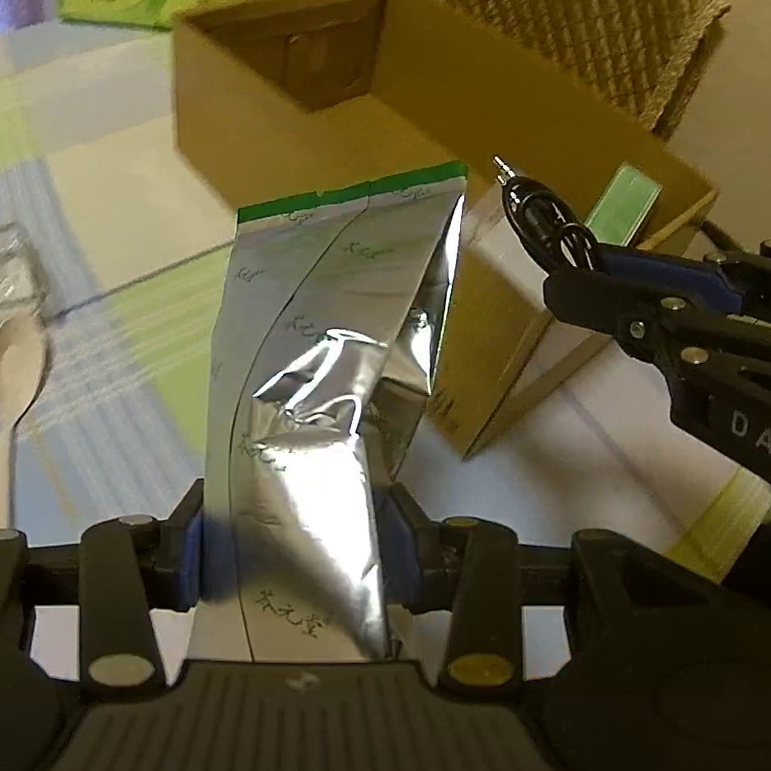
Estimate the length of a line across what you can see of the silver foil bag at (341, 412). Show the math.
Real span ≈ 4.7 cm
Edges: (210, 390), (416, 426)
Span in the image = √((416 - 210)² + (426 - 390)²) = 209 px
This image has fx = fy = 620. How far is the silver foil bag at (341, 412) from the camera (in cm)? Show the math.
Distance from the camera = focal length · real span / span in the image = 620 · 4.7 / 209 = 13.9 cm
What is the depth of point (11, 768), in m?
0.04
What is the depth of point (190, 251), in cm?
42.6
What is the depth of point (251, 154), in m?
0.38
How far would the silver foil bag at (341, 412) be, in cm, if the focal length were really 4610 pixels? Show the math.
Distance from the camera = focal length · real span / span in the image = 4610 · 4.7 / 209 = 103.7 cm
